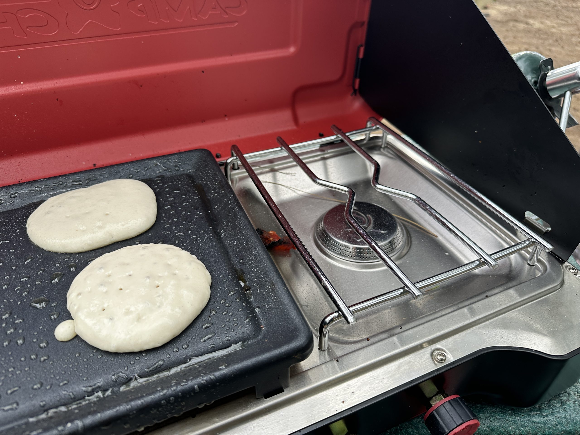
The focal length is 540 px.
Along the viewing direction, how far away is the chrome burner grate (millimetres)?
about 428 mm
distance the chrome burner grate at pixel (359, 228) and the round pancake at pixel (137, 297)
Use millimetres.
about 177 mm
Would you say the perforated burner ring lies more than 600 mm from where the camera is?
no
